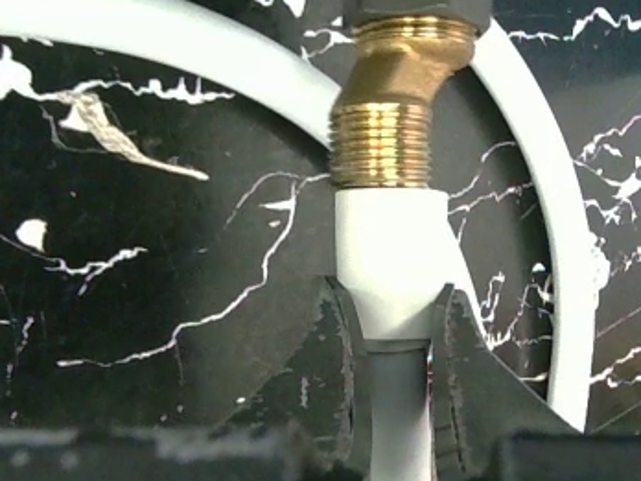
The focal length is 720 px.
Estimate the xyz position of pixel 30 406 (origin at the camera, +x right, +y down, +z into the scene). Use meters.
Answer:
(-0.058, 0.034, 0.157)

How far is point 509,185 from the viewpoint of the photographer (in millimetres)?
230

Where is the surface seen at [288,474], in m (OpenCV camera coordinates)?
(-0.002, 0.012, 0.038)

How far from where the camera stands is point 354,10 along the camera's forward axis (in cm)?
13.2

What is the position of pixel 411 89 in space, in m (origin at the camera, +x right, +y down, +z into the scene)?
(0.017, -0.028, 0.130)

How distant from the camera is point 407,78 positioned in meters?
0.130

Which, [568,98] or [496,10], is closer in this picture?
[496,10]

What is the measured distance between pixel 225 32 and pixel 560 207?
0.125 m

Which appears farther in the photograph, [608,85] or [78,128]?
[608,85]

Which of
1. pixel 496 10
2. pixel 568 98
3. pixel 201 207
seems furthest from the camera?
pixel 568 98

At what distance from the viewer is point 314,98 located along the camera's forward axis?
0.562 ft

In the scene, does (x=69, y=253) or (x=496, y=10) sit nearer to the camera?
(x=69, y=253)

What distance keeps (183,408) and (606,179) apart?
6.89 inches

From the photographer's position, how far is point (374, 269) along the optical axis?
0.431 feet

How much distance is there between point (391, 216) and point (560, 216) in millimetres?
117

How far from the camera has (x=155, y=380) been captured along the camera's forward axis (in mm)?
171

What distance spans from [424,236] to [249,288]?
63mm

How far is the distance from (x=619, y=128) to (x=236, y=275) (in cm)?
16.6

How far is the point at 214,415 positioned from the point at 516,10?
0.153m

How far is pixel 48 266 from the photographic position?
15.6 cm

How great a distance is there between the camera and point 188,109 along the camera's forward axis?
0.552ft

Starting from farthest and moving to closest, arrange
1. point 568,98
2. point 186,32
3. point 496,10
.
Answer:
point 568,98
point 496,10
point 186,32

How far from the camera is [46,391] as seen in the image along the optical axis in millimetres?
158
